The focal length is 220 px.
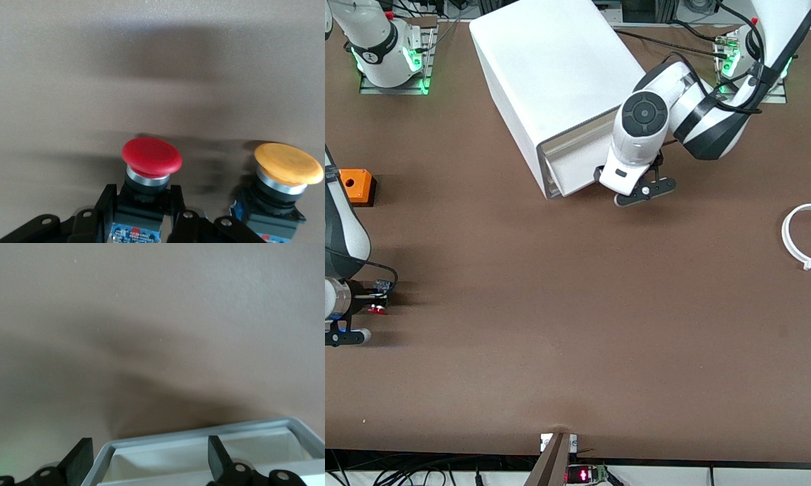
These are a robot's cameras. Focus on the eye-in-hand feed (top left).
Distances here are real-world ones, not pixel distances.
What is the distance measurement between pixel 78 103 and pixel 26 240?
9.1 centimetres

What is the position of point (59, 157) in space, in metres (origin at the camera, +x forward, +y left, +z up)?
(0.175, 0.085, -0.030)

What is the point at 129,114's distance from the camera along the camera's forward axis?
6.16 inches

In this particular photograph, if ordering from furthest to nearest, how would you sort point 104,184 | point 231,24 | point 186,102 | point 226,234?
1. point 104,184
2. point 186,102
3. point 231,24
4. point 226,234

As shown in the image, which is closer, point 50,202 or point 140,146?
point 140,146

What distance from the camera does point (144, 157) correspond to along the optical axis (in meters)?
0.136

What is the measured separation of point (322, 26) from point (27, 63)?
0.191 metres

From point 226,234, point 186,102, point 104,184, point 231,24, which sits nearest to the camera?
point 226,234

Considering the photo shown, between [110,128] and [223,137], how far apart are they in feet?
0.276

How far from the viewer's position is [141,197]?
142 millimetres

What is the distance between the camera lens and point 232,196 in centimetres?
17.5

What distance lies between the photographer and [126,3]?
0.130 meters

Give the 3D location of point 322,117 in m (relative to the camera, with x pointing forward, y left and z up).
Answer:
(0.146, -0.108, 0.003)

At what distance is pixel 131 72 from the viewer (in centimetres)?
14.5

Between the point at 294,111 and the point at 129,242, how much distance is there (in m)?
0.145

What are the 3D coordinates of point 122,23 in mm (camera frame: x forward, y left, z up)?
(135, 25, 62)

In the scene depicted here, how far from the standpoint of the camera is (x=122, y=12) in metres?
0.132

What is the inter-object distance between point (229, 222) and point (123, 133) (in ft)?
0.306

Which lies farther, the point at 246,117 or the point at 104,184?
the point at 104,184

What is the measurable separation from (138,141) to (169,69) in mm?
54

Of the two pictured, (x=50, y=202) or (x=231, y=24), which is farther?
(x=50, y=202)

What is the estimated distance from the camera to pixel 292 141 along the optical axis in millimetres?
154

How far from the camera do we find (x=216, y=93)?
146 millimetres
